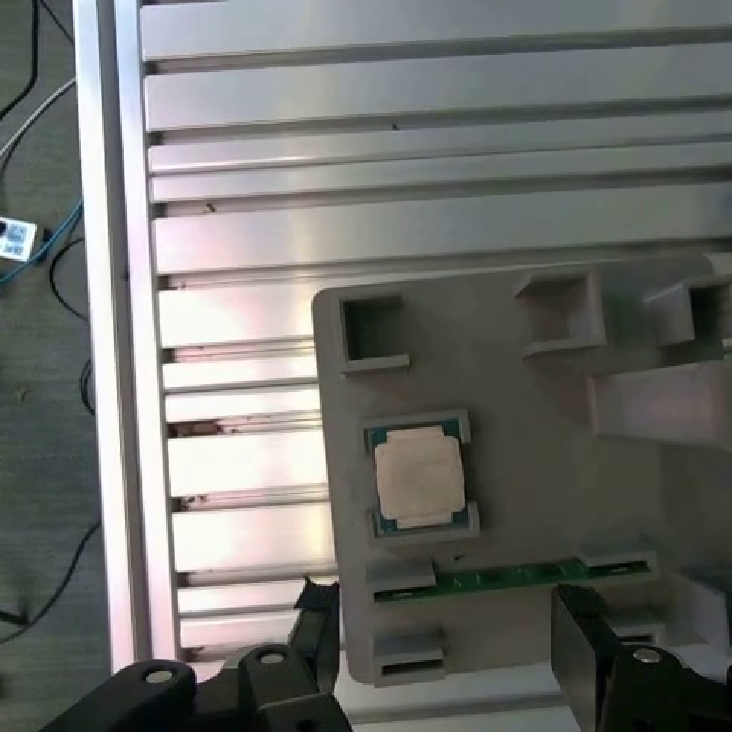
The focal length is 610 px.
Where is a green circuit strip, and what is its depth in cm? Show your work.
Pixel: (572, 571)
Edge pixels: (385, 590), (644, 562)
Apparent size = √((644 − 385)² + (590 − 562)²) = 261 px
Actual size ≈ 13.0 cm
Distance from the camera = focal length × actual size / apparent size = 610 × 13.0 / 261 = 30.4 cm
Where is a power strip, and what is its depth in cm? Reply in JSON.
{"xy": [17, 243], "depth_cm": 112.7}
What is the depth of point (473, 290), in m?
0.321
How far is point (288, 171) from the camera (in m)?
0.329
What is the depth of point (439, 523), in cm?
30.6
